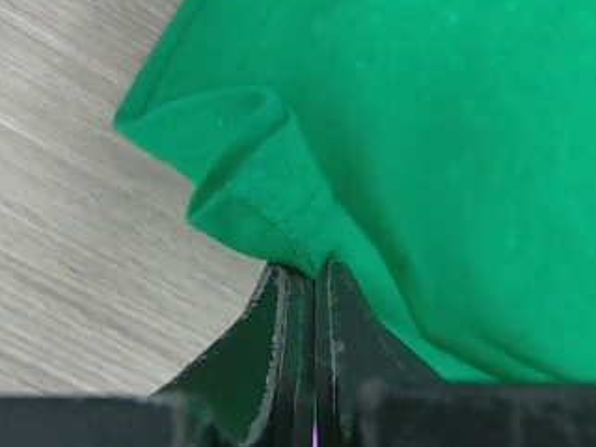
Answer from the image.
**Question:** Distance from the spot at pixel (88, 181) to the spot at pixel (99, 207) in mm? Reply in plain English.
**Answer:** Looks like 9 millimeters.

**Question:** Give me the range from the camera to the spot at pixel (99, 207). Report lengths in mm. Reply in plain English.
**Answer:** Around 241 millimeters.

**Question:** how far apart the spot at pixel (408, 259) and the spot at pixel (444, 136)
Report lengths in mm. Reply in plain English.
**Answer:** roughly 44 millimeters

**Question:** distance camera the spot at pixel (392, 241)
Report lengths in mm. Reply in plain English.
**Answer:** 254 millimeters or so.

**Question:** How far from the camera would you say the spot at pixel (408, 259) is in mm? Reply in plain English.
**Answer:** The depth is 256 millimeters.

